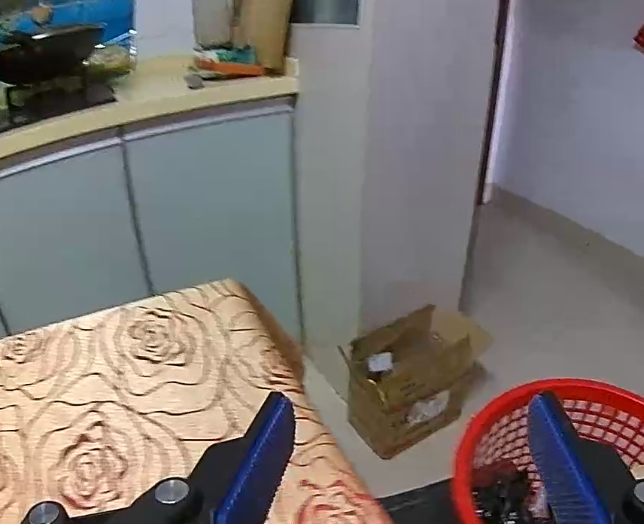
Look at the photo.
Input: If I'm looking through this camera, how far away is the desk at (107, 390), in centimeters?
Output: 32.3cm
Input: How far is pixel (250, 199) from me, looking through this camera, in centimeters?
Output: 104.5cm
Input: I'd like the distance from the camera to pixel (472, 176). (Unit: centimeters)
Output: 98.5cm
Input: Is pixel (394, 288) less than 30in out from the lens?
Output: No
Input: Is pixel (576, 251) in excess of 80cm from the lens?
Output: Yes
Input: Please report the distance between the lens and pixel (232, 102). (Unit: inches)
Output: 36.3in
